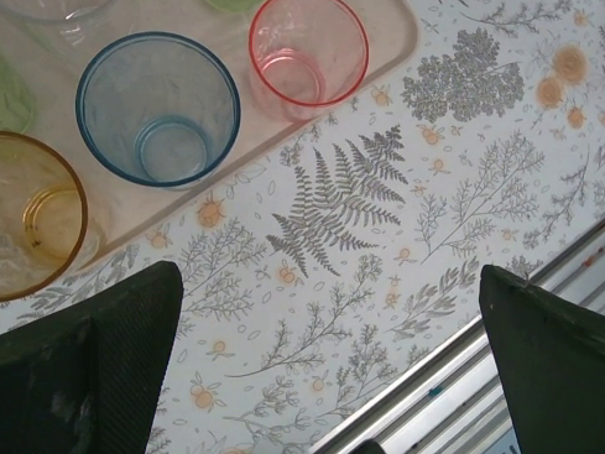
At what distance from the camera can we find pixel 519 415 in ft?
0.38

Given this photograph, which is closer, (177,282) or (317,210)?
(177,282)

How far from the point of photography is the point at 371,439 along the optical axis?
414 mm

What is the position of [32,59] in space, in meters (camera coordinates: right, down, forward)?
(-0.207, -0.128, 0.374)

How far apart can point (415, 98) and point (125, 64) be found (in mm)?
265

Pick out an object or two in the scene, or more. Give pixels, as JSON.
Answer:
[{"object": "blue glass", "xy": [158, 109]}]

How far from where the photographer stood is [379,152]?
0.43 meters

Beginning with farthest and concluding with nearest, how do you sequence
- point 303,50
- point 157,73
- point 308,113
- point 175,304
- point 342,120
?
1. point 342,120
2. point 303,50
3. point 308,113
4. point 157,73
5. point 175,304

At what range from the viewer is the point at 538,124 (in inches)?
18.35

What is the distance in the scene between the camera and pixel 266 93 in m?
0.33

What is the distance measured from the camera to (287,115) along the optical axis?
14.78 inches

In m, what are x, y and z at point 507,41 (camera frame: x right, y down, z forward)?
(0.203, -0.184, 0.463)

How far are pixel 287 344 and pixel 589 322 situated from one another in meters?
0.33

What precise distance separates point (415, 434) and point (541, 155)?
0.29 meters

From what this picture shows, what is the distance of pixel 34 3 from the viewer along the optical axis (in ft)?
1.20

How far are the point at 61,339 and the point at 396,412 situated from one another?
15.26 inches

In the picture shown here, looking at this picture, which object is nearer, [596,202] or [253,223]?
[253,223]

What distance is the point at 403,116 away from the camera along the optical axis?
0.44 m
